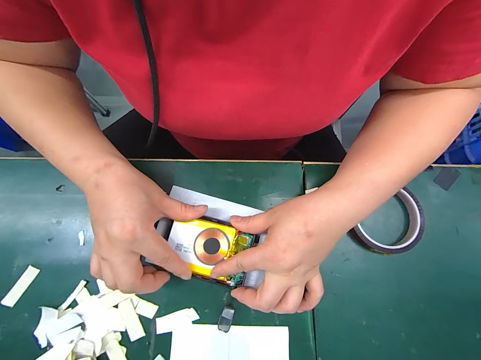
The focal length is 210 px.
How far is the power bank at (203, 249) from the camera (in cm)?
25.1
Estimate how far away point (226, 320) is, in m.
0.231
